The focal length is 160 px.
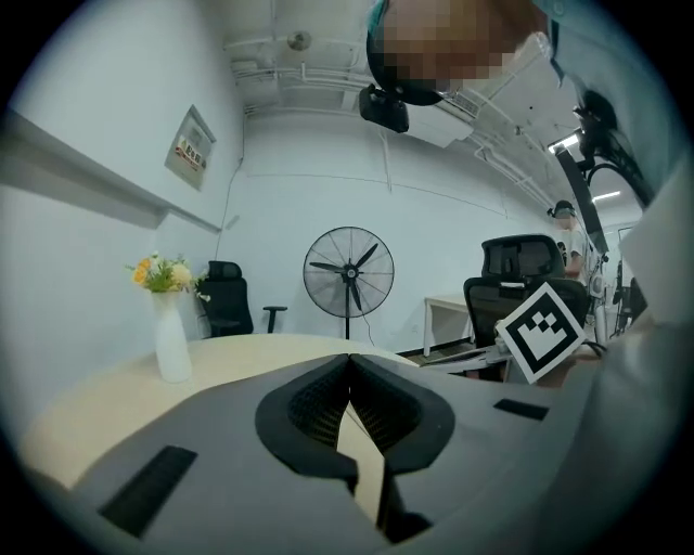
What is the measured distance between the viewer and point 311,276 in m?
1.375

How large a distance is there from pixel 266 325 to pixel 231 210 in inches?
50.20

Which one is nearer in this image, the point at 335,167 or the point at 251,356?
the point at 251,356

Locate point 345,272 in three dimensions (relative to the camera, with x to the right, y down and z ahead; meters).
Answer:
(-0.003, -0.020, 1.404)

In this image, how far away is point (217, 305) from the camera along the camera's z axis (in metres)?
1.150

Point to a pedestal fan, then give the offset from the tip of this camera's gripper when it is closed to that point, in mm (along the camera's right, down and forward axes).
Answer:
(349, 271), offset (26, -82, 1252)

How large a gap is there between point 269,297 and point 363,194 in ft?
5.138

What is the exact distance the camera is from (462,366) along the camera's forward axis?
146 mm

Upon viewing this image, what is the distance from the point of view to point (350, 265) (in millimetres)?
1427

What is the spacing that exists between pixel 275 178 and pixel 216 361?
6.086ft

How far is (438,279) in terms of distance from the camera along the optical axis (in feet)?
6.520

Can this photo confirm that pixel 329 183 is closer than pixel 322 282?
No

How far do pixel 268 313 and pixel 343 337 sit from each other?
2.786ft

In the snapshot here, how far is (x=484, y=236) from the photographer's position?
86.03 inches

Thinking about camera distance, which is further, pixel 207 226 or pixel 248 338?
pixel 207 226

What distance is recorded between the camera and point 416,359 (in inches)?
73.53

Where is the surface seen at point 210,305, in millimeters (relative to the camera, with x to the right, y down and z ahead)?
(-1092, 246, 1091)

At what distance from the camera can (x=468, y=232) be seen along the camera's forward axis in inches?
83.01
